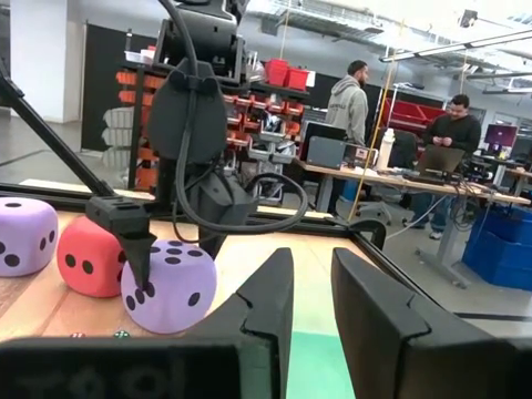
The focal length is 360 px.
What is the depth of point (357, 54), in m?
5.192
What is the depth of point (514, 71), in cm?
517.2
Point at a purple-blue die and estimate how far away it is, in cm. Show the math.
Position in the image: (9, 228)
Edges: (9, 197), (9, 276)
Size in the image = 276 − 197 = 79 px
True size ≈ 9.9 cm
Distance from the camera = focal length × true size ÷ size in the image = 360 × 9.9 ÷ 79 = 45.1 cm
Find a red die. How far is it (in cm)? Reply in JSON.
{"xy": [90, 254], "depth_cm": 41.8}
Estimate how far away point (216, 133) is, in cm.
34.6
